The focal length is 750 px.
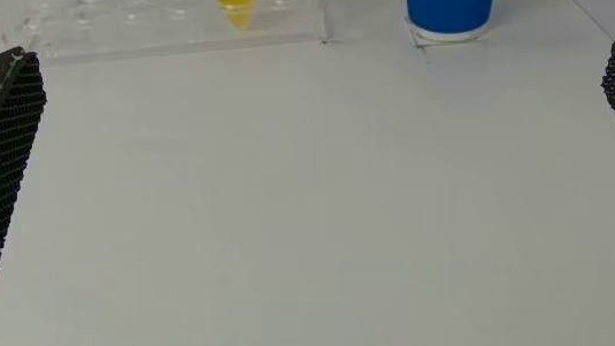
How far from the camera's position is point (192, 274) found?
373mm

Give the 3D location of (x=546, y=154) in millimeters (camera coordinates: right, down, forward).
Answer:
(134, -11, 432)

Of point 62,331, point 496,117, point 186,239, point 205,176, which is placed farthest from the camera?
point 496,117

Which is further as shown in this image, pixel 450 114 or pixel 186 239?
pixel 450 114

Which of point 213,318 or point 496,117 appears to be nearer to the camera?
point 213,318

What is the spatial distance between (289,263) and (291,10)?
23.7 centimetres

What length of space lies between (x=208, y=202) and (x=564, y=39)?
0.289 m

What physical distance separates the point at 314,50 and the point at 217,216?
185 mm

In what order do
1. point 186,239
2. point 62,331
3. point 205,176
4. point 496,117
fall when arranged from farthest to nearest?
point 496,117, point 205,176, point 186,239, point 62,331

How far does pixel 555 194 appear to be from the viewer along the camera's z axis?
0.405 meters

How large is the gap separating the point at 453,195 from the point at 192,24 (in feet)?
0.779

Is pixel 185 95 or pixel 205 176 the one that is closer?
pixel 205 176

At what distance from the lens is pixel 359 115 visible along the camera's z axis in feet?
1.548

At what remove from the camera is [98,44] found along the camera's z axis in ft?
1.758

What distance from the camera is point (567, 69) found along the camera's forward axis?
1.644 feet

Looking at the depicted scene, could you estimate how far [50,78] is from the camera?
1.735 ft

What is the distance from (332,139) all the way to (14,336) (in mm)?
207

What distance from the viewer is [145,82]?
1.701 feet

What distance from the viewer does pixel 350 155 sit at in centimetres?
44.0

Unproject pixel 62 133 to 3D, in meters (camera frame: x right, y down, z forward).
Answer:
(-0.157, -0.025, 0.472)

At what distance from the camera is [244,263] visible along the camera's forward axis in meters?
0.377

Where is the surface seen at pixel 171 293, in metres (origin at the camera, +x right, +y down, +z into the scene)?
(-0.065, 0.057, 0.363)

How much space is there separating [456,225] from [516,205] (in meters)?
0.035
